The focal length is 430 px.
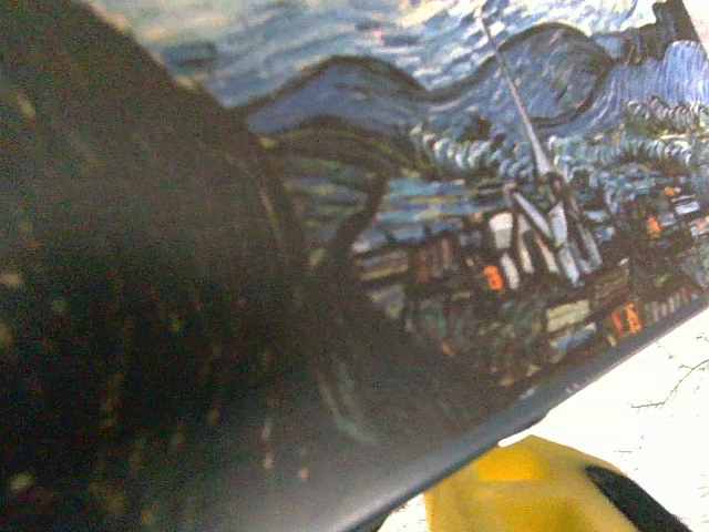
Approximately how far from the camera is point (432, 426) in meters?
0.061

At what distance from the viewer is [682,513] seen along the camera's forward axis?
16.8 centimetres

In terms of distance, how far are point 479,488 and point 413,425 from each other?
0.012 metres

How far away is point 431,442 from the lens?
0.197 ft

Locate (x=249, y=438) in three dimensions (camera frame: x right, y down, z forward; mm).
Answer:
(-13, 20, 51)

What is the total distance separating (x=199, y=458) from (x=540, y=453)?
0.051 metres

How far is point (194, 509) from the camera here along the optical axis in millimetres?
48

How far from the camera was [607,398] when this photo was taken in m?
0.164

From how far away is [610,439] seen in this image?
0.521 feet

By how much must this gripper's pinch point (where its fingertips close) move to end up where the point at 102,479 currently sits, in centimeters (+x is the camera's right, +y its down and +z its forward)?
(-2.8, -1.2, -5.0)

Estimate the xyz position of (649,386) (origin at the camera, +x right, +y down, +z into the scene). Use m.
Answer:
(0.122, 0.050, 0.179)

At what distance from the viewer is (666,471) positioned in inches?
6.68

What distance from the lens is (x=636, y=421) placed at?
0.554ft

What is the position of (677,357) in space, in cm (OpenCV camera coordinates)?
(14.7, 4.2, 19.6)

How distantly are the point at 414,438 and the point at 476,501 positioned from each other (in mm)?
11

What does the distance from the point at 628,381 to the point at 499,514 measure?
15.1 cm

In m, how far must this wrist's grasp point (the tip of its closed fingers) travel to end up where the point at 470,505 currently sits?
0.040

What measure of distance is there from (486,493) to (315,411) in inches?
1.02

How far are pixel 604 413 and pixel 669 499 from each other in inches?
1.79

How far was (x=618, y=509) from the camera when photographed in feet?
0.176
